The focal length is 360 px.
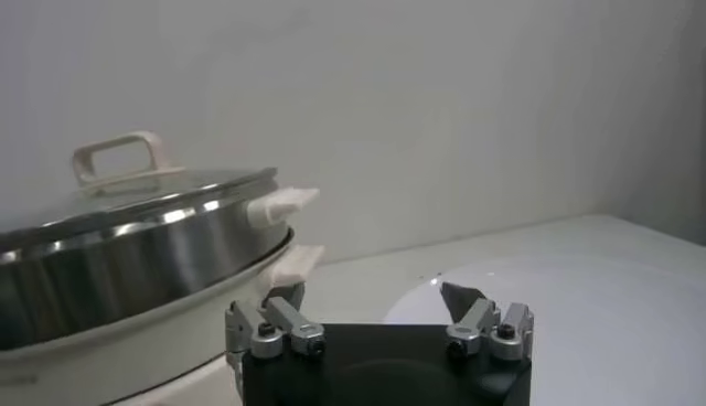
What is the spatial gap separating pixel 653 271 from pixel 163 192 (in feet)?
1.76

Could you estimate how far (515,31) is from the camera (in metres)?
0.64

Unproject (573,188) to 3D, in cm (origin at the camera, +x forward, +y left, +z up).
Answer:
(69.2, -41.6, 3.2)

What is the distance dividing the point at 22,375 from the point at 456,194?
636mm

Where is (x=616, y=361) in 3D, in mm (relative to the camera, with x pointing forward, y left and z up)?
(306, -221, -134)

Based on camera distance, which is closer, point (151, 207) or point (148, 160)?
point (151, 207)

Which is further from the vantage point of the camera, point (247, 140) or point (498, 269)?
point (247, 140)

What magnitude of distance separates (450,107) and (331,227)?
32.4 cm

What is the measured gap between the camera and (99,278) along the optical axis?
0.22m

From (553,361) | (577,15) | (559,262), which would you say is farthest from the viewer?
(577,15)

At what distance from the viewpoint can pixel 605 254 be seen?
509mm

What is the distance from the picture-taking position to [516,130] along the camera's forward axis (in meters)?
0.68

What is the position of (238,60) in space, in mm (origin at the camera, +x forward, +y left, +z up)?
(678, 223, 272)

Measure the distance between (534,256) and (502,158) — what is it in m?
0.21

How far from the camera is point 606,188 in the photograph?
689 millimetres

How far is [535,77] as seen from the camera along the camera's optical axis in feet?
2.15

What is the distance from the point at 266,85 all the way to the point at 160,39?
8.63 inches

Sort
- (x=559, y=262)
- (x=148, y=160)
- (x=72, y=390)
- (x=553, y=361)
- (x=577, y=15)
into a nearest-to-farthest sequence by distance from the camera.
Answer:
(x=72, y=390), (x=553, y=361), (x=559, y=262), (x=577, y=15), (x=148, y=160)

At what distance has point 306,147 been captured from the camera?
2.298 ft

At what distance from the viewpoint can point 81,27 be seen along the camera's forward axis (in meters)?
0.68

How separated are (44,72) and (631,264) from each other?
1.06 meters

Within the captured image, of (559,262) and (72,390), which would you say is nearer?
(72,390)

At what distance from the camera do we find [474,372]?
0.13 meters
